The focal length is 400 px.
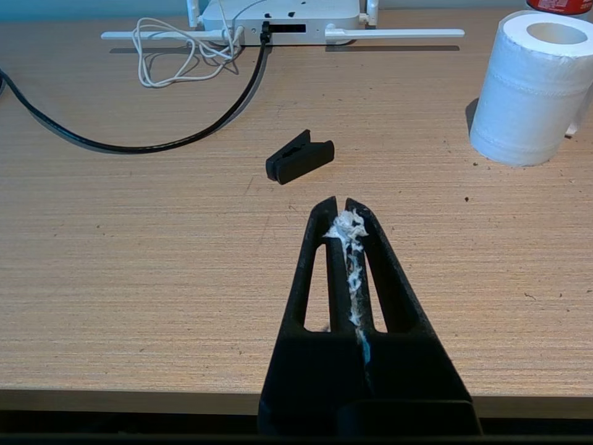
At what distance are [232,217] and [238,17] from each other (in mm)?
305

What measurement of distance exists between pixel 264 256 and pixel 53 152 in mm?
243

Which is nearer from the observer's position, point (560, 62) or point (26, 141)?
point (560, 62)

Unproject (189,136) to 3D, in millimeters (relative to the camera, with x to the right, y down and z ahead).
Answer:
(-97, -79, 374)

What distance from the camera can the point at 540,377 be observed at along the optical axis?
0.220 m

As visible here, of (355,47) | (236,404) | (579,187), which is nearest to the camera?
(236,404)

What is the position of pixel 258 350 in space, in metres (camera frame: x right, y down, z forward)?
(-0.022, 0.075, 0.236)

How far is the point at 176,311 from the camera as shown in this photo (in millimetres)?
260

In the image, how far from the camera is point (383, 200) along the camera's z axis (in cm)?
31.9

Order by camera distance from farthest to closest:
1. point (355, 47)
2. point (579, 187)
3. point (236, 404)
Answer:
1. point (355, 47)
2. point (579, 187)
3. point (236, 404)

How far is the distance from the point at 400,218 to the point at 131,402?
21.8 cm

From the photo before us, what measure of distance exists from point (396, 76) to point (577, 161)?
200 mm

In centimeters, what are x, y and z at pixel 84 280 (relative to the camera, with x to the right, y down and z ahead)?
(-14.6, 4.0, 28.0)

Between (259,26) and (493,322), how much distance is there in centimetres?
42.5

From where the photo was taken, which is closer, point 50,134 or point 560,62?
point 560,62

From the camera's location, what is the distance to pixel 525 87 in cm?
29.6

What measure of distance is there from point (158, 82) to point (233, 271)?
0.279 metres

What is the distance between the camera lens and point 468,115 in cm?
38.9

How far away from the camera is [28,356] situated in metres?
0.243

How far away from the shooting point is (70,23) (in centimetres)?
58.4

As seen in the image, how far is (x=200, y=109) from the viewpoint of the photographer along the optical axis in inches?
16.29

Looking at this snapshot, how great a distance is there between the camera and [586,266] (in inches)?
10.58

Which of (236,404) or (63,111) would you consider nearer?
(236,404)
